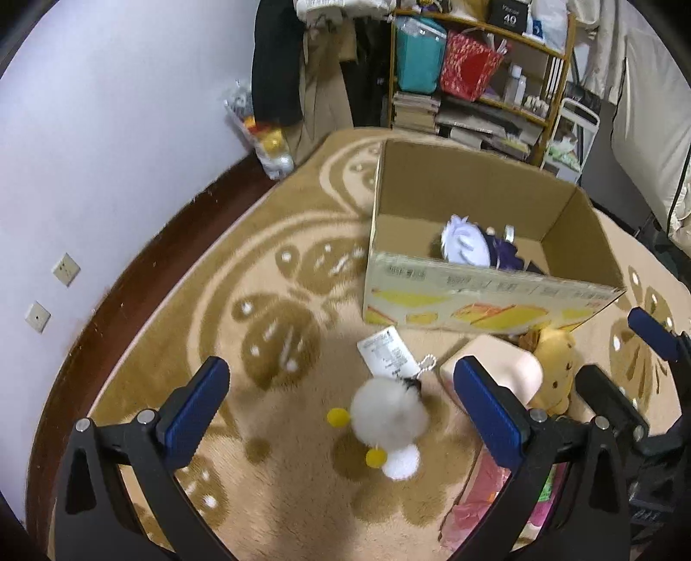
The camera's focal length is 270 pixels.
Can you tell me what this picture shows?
A robot's gripper view of a patterned rug with an open cardboard box, a fluffy white toy and other soft items, with a cluttered shelf in the background.
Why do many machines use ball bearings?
They reduce friction between moving parts so that shafts and wheels turn smoothly.
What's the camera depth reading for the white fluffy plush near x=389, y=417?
166 millimetres
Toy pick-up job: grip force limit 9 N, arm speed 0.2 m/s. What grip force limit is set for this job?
9 N
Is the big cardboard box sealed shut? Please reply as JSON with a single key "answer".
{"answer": "no"}
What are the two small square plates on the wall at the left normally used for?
Plugging in electrical devices or cables
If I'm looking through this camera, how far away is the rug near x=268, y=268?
300 millimetres
